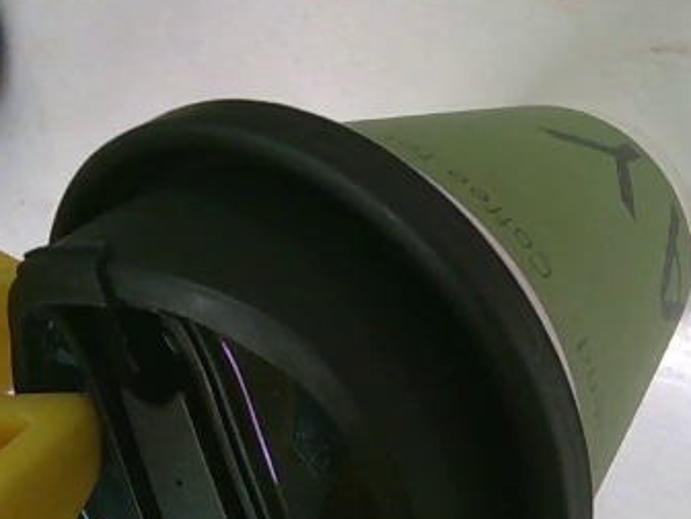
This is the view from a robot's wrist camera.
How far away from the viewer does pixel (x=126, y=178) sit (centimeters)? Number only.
10.9
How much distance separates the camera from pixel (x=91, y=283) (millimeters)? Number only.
94
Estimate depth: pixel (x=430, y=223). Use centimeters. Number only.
8.8
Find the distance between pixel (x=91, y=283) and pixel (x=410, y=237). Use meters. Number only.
0.037
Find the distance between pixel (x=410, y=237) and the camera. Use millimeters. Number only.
87
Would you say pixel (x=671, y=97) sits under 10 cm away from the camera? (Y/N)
N
